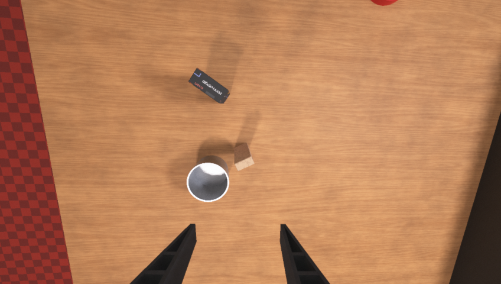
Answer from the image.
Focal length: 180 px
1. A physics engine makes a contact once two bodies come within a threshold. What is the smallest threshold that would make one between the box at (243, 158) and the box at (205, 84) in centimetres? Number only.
8.9
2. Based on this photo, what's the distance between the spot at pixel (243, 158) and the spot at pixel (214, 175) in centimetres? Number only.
12.6
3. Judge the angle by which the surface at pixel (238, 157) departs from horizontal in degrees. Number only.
90
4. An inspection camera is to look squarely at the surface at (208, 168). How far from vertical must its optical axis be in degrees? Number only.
0
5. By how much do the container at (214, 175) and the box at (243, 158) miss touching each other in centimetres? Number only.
2.7
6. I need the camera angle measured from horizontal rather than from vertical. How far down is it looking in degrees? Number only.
77
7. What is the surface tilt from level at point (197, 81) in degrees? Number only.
0
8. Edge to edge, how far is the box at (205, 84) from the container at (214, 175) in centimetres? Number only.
10.3
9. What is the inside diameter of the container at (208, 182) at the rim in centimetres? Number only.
6.9
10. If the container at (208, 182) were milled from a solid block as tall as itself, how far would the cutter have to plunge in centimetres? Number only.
5.3
